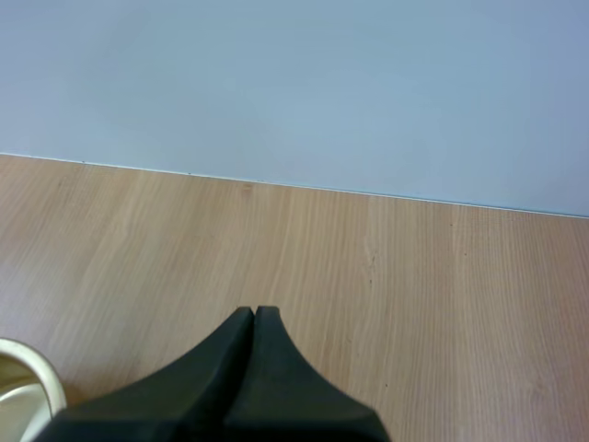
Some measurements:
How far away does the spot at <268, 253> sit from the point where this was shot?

348 mm or so.

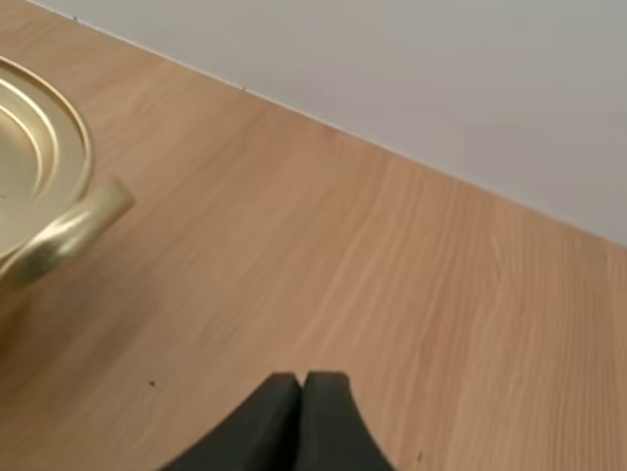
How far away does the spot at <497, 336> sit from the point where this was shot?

358 mm or so.

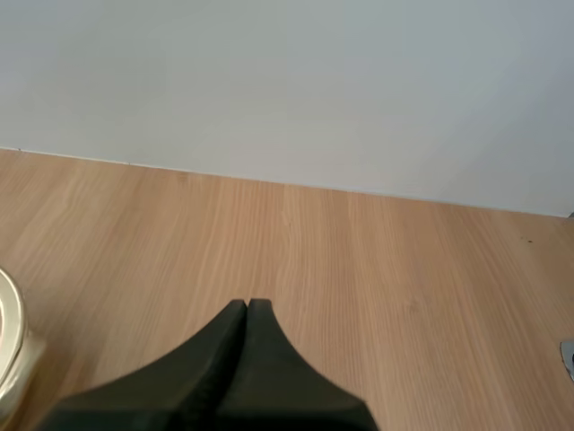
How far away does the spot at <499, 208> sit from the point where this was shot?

479 mm or so.

